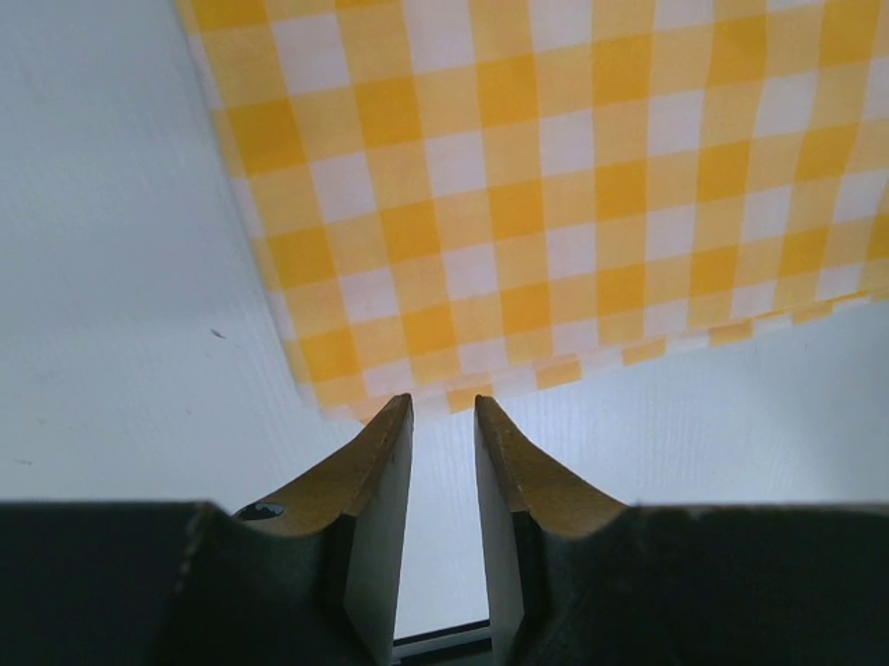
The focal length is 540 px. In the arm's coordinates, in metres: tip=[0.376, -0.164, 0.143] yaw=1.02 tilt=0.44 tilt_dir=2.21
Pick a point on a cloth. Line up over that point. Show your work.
Cloth: pixel (502, 197)
Where the gripper would land: (394, 272)
Offset right in the image ≈ 0.049 m
Offset up in the image ≈ 0.033 m
Image right, in the arm's axes = (cos(yaw), sin(yaw)) = (cos(1.02), sin(1.02)) = (0.523, 0.852)
Image up, in the arm's axes = (-sin(yaw), cos(yaw)) = (-0.852, 0.523)
Move = offset right × image right + offset up × image up = 0.049 × (0.523, 0.852) + 0.033 × (-0.852, 0.523) = (-0.002, 0.059) m
Target = tip + move = (0.376, -0.164) + (-0.002, 0.059) = (0.374, -0.105) m
Length of the move = √((-0.002)² + 0.059²) = 0.059 m
Lined up to begin with (within 0.02 m)? 0.059 ≥ 0.02, so no
